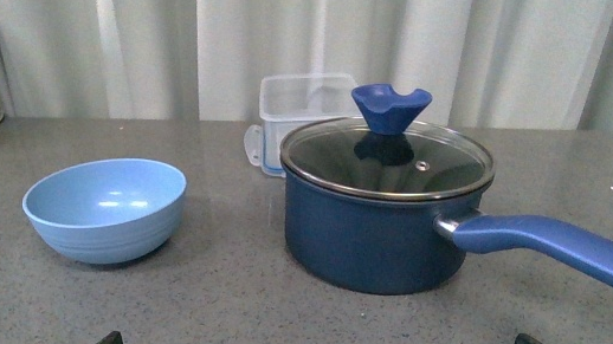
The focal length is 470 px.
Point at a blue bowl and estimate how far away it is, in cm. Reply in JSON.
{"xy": [107, 211], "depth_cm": 45.5}
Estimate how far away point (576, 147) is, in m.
0.655
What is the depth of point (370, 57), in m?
0.700
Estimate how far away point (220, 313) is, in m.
0.347
